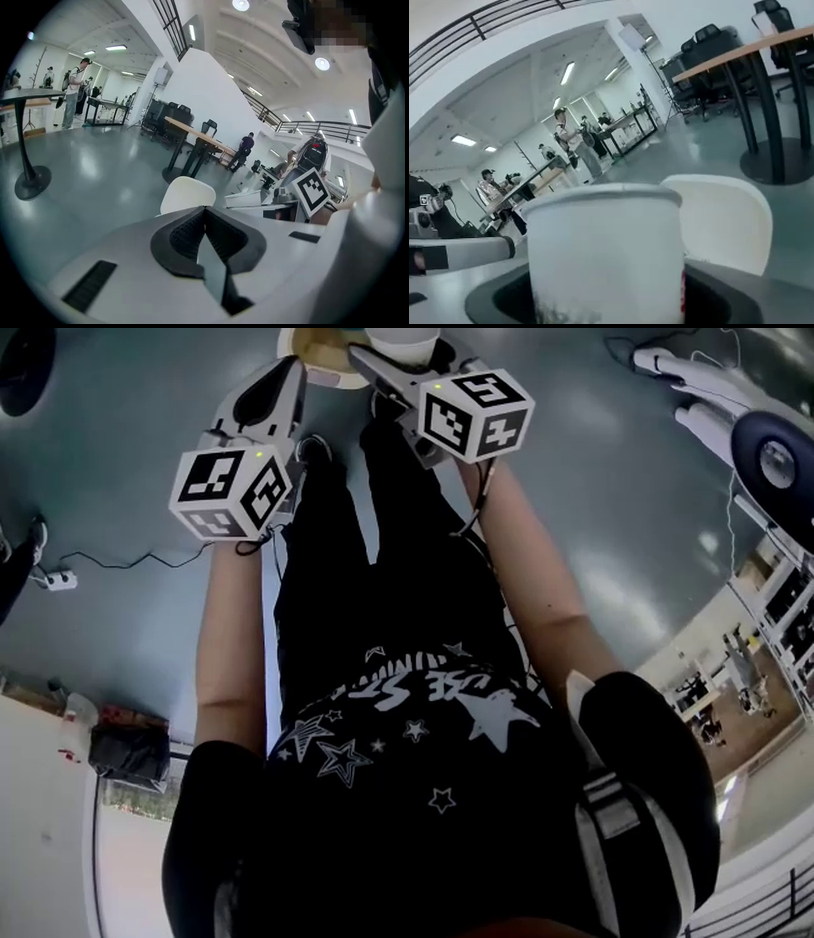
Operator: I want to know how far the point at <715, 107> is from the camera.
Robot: About 2.13 m.
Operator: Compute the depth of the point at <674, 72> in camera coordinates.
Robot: About 2.50 m.
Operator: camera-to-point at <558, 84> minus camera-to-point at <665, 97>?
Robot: About 1.85 m.
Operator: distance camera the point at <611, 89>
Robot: About 6.16 m.
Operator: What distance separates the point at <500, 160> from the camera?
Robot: About 5.24 m.
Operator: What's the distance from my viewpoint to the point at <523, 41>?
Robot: About 1.99 m.
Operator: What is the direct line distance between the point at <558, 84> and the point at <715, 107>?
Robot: About 4.56 m.
